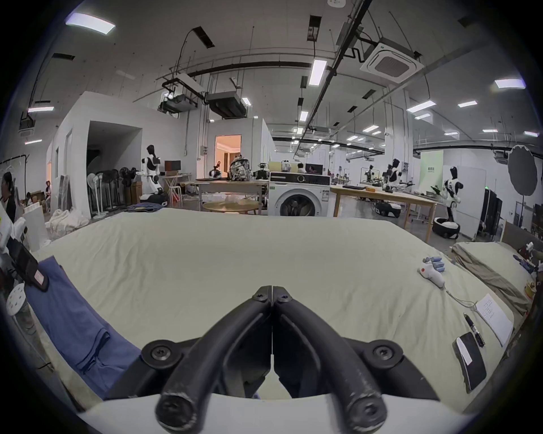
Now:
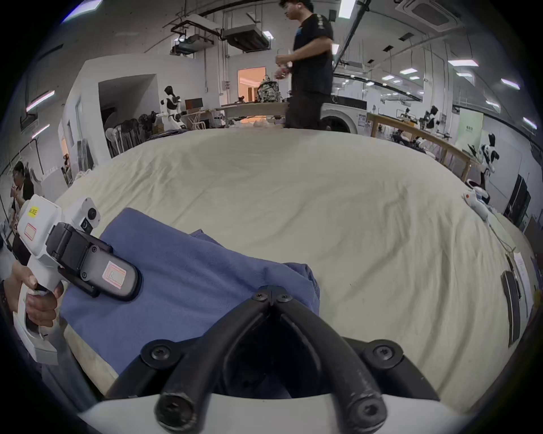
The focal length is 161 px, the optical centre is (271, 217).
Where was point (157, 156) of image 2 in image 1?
[133, 248]
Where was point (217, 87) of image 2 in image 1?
[195, 151]
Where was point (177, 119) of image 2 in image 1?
[155, 181]
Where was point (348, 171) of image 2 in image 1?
[299, 285]
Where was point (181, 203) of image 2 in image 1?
[161, 323]
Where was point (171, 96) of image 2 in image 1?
[152, 156]
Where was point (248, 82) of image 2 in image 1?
[224, 148]
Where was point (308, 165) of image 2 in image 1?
[264, 282]
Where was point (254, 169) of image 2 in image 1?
[217, 289]
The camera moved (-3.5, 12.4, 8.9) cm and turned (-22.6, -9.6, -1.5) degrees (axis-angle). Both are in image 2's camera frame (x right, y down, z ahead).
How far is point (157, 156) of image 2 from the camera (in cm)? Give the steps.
In image 1: (133, 248)
Lens distortion: too large to triangulate
Estimated depth ≈ 46.3 cm
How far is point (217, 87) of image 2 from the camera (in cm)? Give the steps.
In image 1: (195, 151)
Lens distortion: too large to triangulate
Estimated depth ≈ 436.0 cm
